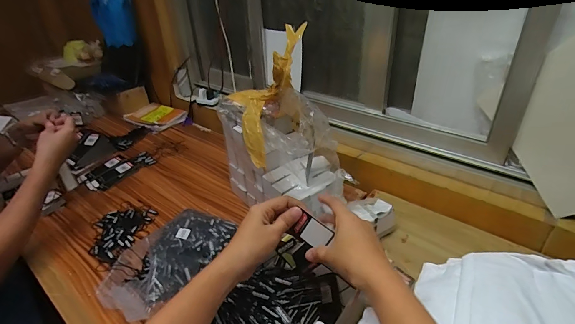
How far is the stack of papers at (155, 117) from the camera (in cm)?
123.3
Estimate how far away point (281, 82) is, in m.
0.523
